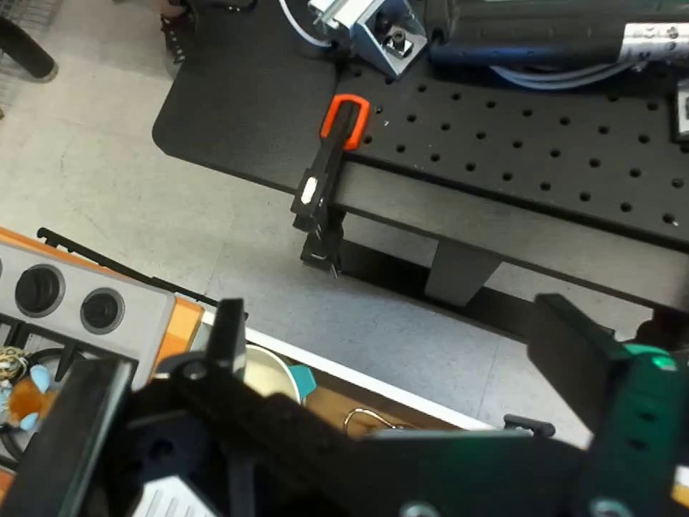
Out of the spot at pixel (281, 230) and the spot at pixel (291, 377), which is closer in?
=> spot at pixel (291, 377)
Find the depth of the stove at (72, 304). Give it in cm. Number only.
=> 55.3
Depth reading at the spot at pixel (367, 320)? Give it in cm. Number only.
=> 111.2
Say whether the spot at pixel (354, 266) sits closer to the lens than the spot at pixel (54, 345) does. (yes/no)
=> no
